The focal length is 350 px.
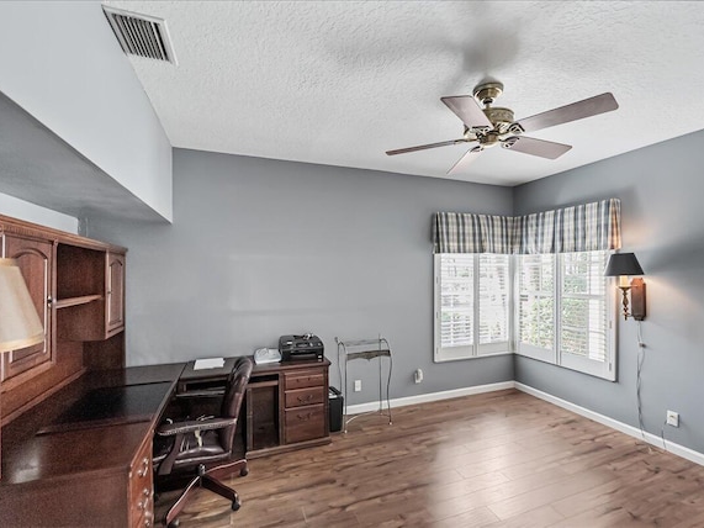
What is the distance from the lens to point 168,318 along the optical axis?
11.0 ft

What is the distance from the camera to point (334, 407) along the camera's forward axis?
354 cm

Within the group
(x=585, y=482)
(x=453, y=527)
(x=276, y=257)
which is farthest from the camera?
(x=276, y=257)

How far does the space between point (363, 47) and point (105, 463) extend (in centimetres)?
234

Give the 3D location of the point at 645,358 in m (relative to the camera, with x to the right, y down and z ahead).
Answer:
(2.77, 0.89, 3.30)

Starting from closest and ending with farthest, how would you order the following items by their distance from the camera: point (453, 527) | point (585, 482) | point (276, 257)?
1. point (453, 527)
2. point (585, 482)
3. point (276, 257)

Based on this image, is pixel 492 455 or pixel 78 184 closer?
pixel 78 184

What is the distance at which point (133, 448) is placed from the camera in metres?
1.70

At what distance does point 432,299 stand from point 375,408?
146 cm

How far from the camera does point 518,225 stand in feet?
15.4

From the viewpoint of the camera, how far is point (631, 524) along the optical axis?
2.23 metres

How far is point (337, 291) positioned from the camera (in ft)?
13.0

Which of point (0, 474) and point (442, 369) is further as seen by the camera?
point (442, 369)

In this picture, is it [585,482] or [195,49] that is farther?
[585,482]

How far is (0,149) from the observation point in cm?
133

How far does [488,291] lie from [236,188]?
337 centimetres

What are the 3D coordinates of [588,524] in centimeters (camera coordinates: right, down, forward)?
(151, 166, 223)

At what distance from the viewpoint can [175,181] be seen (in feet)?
11.2

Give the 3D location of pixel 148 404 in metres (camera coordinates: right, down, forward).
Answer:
(-1.29, 0.89, 2.27)

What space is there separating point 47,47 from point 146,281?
2512 millimetres

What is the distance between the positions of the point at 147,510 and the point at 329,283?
8.04 ft

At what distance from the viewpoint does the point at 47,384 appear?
238 cm

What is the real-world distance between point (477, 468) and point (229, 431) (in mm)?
1987
